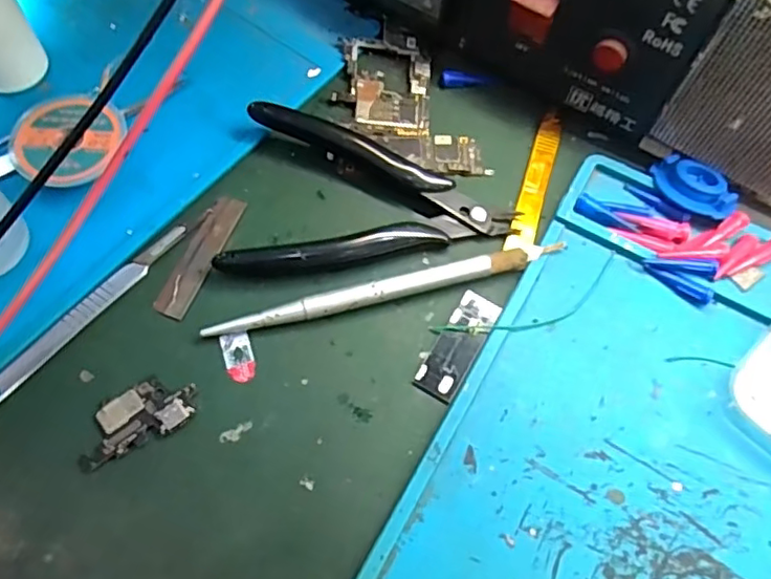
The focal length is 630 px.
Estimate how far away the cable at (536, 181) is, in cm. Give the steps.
Edge pixels: (555, 113), (516, 247)
Actual size parallel to the image plane ≈ 6.1 cm
Apparent size = √((555 - 516)² + (247 - 113)²) = 140 px
Distance from the camera = focal length · actual size / apparent size = 630 · 6.1 / 140 = 27.4 cm
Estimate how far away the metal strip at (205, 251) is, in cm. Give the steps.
Edge pixels: (231, 197), (165, 316)
Actual size parallel to the image plane ≈ 5.4 cm
Apparent size = √((231 - 165)² + (316 - 197)²) = 136 px
Distance from the camera = focal length · actual size / apparent size = 630 · 5.4 / 136 = 25.0 cm
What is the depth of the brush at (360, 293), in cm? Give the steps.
Edge pixels: (200, 335), (564, 246)
Actual size parallel to the image plane ≈ 14.6 cm
Apparent size = √((564 - 200)² + (335 - 246)²) = 375 px
Distance from the camera = focal length · actual size / apparent size = 630 · 14.6 / 375 = 24.5 cm
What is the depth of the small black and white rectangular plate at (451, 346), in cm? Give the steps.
Edge pixels: (484, 298), (429, 394)
Actual size parallel to the image plane ≈ 4.2 cm
Apparent size = √((484 - 429)² + (394 - 298)²) = 111 px
Distance from the camera = focal length · actual size / apparent size = 630 · 4.2 / 111 = 23.8 cm
